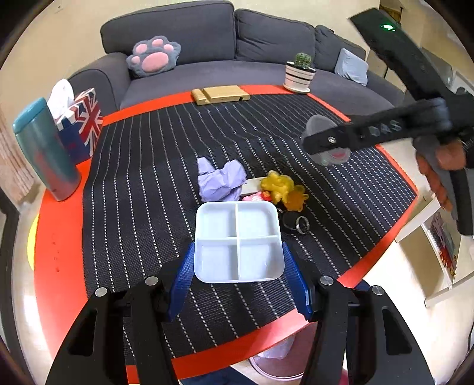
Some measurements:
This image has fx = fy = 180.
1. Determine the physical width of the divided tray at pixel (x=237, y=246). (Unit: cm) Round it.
6 cm
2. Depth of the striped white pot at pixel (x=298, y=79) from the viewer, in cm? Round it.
43 cm
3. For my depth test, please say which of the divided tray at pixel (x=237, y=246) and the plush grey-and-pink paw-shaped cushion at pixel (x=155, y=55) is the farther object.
the plush grey-and-pink paw-shaped cushion
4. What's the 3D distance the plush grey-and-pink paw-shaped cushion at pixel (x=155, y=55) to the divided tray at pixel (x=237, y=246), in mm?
967 mm
